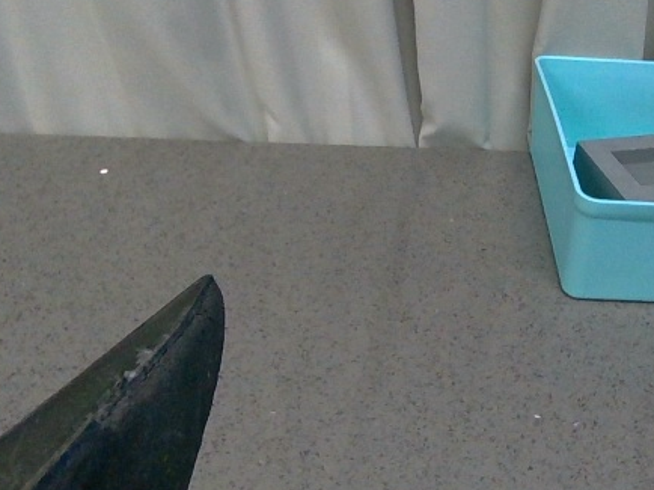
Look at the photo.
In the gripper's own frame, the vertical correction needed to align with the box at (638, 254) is 19.4 centimeters down.
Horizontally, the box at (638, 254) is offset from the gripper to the right.
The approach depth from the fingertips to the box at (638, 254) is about 26.6 centimeters.
